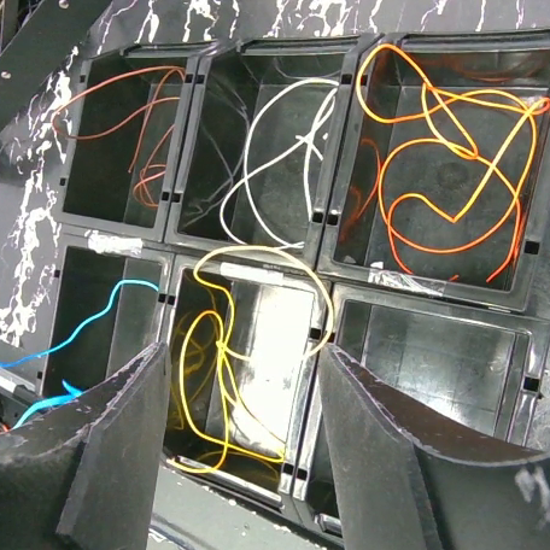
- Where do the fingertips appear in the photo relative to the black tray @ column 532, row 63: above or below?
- The fingertips appear below the black tray @ column 532, row 63 in the photo.
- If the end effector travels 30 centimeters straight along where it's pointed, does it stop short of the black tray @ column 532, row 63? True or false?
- false
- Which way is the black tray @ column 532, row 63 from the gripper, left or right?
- For the black tray @ column 532, row 63, it's right.
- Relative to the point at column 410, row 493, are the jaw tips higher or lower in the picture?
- The jaw tips are higher in the picture.
